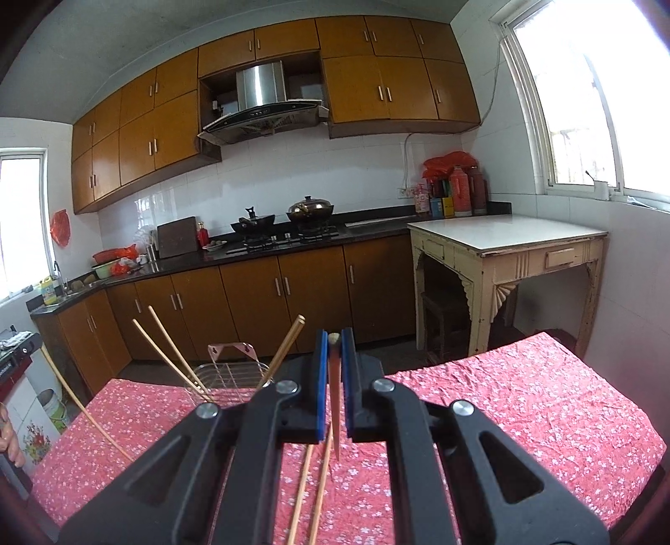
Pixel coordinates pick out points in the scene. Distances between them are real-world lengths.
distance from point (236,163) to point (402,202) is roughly 1.3 meters
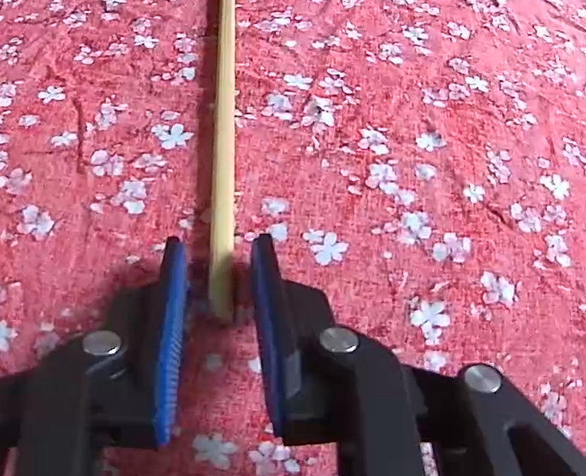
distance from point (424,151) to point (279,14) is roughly 0.1 meters
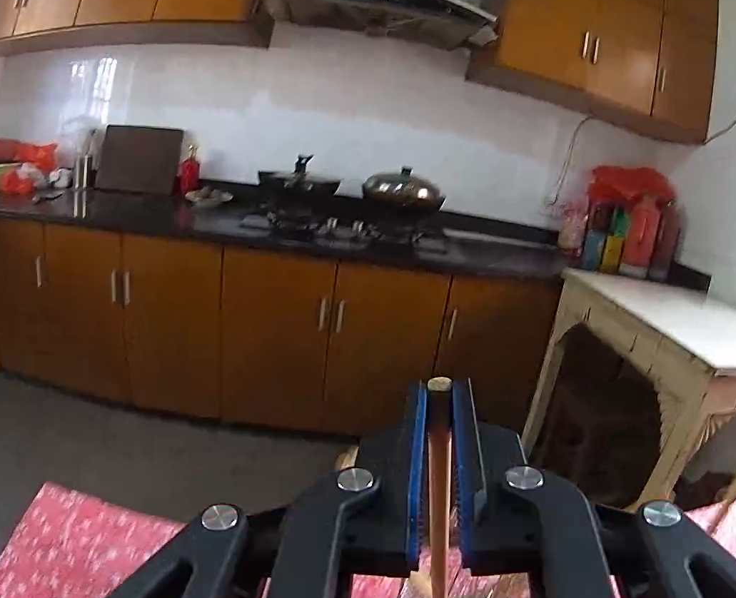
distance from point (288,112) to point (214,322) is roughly 0.9 meters
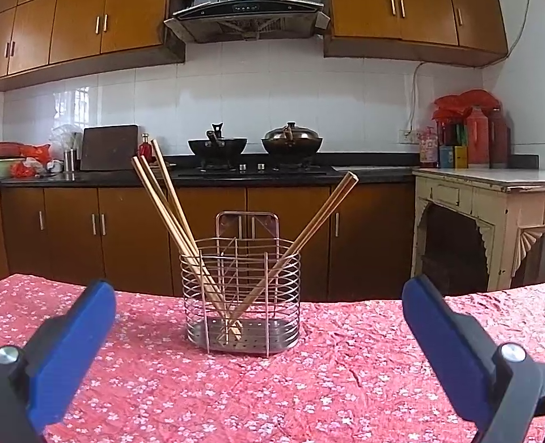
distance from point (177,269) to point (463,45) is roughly 1.9 meters
